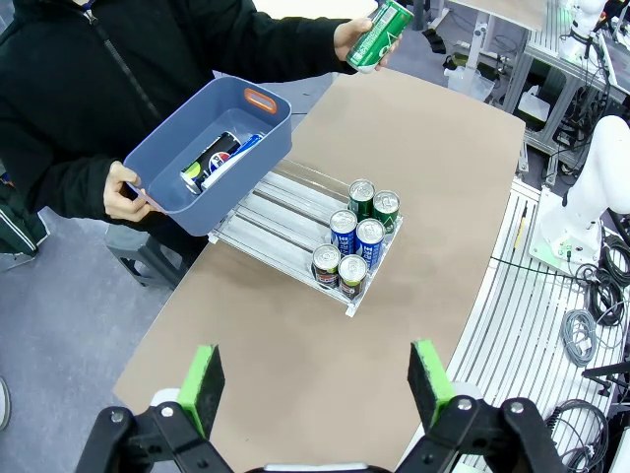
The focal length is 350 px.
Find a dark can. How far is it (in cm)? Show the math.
Location: (352, 266)
Edge pixels: (340, 277), (365, 277)
Apparent size = 365 - 340 = 25 px
True size ≈ 4.5 cm
Distance = focal length * true size / apparent size = 350 * 4.5 / 25 = 63.0 cm
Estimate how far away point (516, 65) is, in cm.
150.7
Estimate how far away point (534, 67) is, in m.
1.837
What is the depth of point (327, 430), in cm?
61.1
